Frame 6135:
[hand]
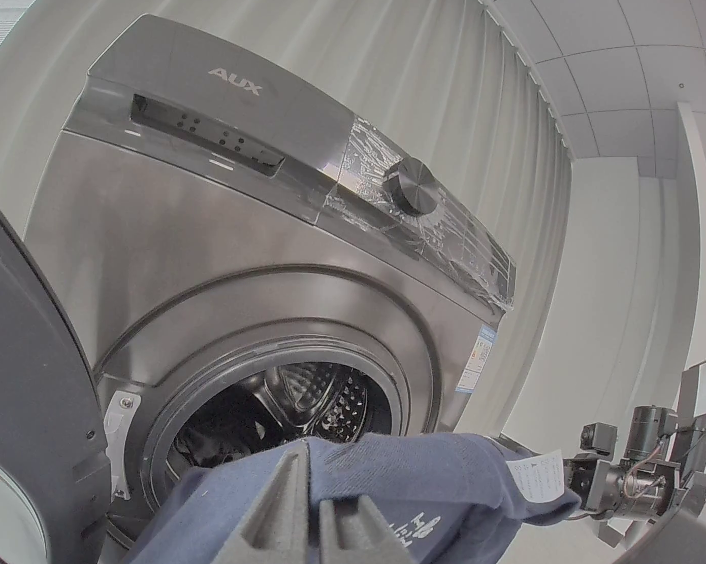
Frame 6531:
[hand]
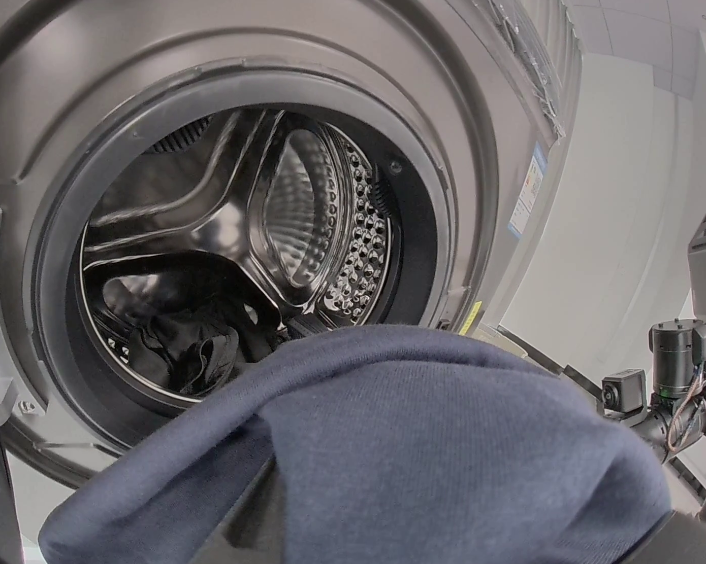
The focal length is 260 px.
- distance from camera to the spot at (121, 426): 119mm
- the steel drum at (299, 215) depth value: 459mm
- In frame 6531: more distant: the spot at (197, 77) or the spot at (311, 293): the spot at (311, 293)
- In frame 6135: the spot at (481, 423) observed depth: 1775mm
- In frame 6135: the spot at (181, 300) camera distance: 168mm
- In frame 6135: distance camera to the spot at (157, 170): 144mm
